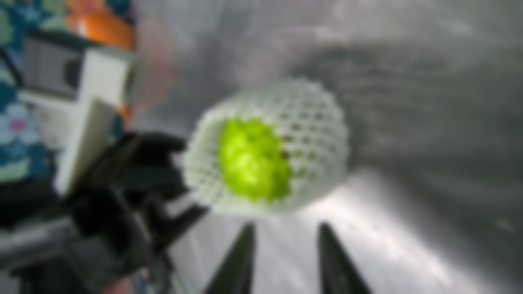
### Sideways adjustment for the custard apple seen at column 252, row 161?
Left: 1.5 centimeters

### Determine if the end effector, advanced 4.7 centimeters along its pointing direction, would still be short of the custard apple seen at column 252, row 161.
No

